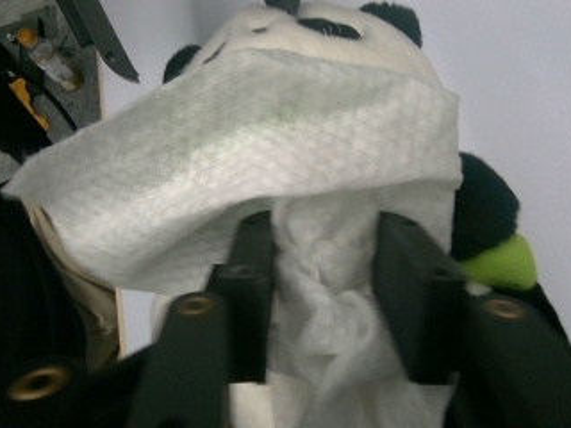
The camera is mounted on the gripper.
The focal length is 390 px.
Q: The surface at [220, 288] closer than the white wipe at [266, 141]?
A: Yes.
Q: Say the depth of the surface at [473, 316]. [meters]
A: 0.066 m or so.
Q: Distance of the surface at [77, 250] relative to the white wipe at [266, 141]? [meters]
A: The distance is about 0.061 m.
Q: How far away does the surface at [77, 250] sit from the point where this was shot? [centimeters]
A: Roughly 10.7 cm.
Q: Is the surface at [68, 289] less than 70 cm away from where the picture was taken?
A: Yes.
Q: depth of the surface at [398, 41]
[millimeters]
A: 160 mm from the camera.
